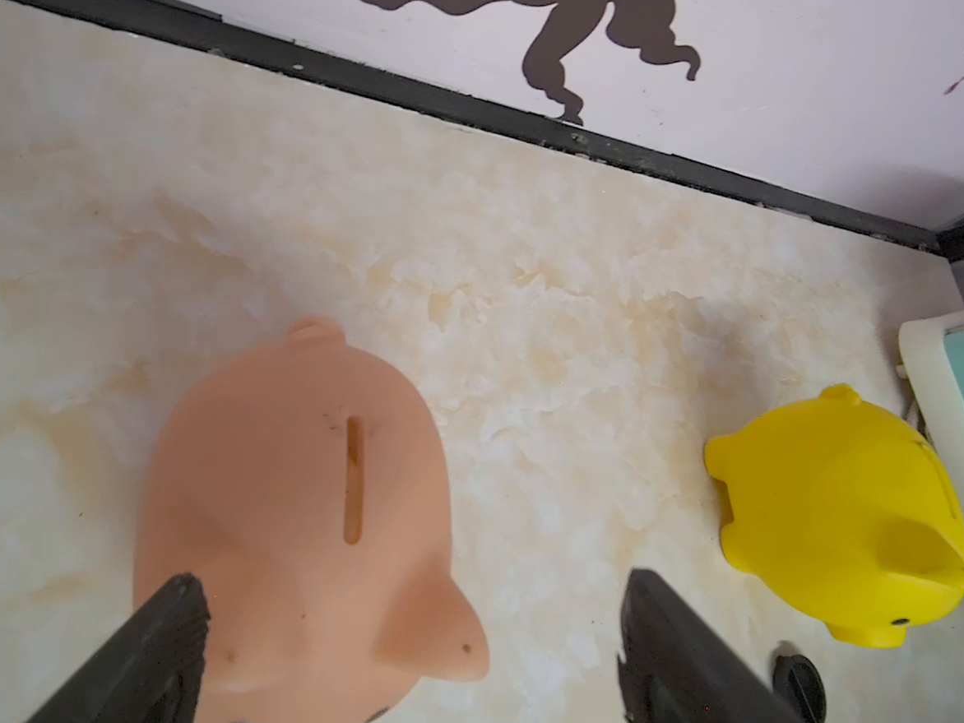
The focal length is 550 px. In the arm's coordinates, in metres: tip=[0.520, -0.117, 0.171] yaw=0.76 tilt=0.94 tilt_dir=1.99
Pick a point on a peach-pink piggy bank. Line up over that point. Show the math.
Peach-pink piggy bank: pixel (294, 488)
Where the gripper would land: (325, 588)
Gap right in the picture ≈ -0.008 m
Gap up in the picture ≈ 0.022 m
Picture right, in the arm's axes = (cos(yaw), sin(yaw)) = (cos(0.76), sin(0.76)) = (0.725, 0.689)
Picture up, in the arm's axes = (-sin(yaw), cos(yaw)) = (-0.689, 0.725)
Move = gap right · picture right + gap up · picture up = -0.008 · (0.725, 0.689) + 0.022 · (-0.689, 0.725) = (-0.021, 0.010) m
Target = tip + move = (0.520, -0.117) + (-0.021, 0.010) = (0.499, -0.107) m
Length of the move = √((-0.021)² + 0.010²) = 0.023 m
Lined up before the move (within 0.02 m)? 0.023 ≥ 0.02, so no
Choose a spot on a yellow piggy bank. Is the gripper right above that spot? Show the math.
Yellow piggy bank: pixel (848, 529)
Where the gripper would land: (325, 588)
Gap right in the picture ≈ 0.275 m
Gap up in the picture ≈ 0.013 m
Picture right, in the arm's axes = (cos(yaw), sin(yaw)) = (cos(0.76), sin(0.76)) = (0.725, 0.689)
Picture up, in the arm's axes = (-sin(yaw), cos(yaw)) = (-0.689, 0.725)
Move = gap right · picture right + gap up · picture up = 0.275 · (0.725, 0.689) + 0.013 · (-0.689, 0.725) = (0.190, 0.199) m
Target = tip + move = (0.520, -0.117) + (0.190, 0.199) = (0.710, 0.082) m
Length of the move = √(0.190² + 0.199²) = 0.275 m
Lined up (within 0.02 m)? 0.275 ≥ 0.02, so no
